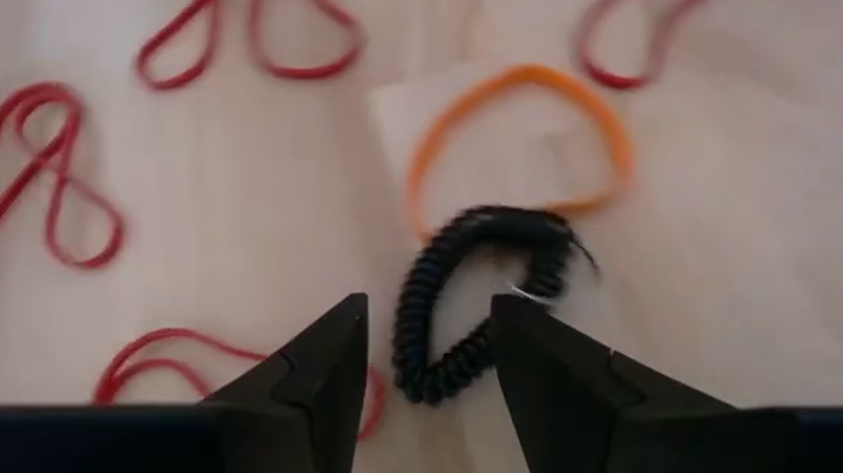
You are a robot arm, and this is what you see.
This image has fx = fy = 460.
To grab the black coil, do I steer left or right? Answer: Right
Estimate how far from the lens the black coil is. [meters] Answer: 0.119 metres
